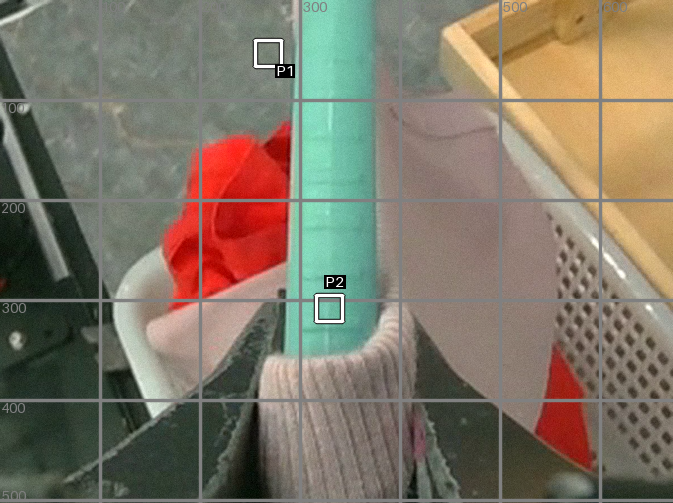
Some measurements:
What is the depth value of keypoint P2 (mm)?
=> 100
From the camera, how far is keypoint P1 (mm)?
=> 720
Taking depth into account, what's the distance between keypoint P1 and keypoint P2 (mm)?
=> 646
